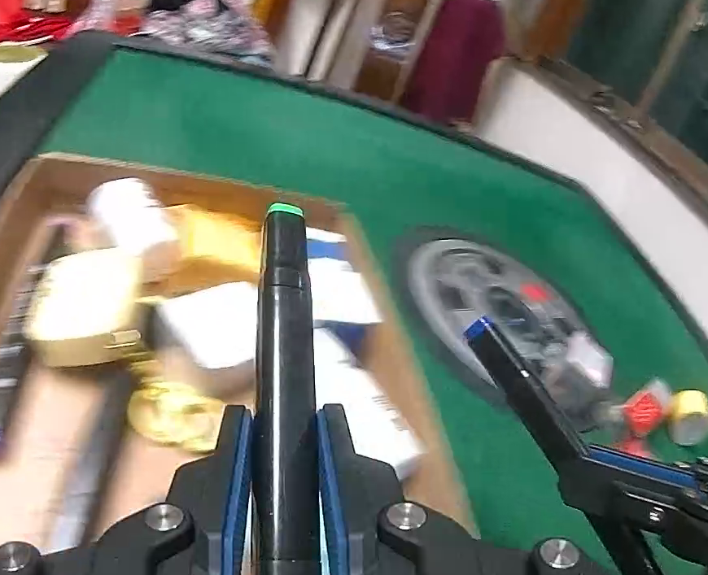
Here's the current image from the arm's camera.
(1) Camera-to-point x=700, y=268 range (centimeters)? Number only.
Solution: 123.9
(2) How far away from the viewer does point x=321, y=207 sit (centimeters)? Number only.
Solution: 32.9
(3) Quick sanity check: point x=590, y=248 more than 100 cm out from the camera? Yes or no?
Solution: no
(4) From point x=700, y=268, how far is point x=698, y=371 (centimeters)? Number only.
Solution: 94.6
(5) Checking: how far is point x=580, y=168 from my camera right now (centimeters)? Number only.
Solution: 172.0
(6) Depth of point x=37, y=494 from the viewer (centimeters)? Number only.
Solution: 14.9
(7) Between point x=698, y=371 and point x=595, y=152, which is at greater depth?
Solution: point x=595, y=152
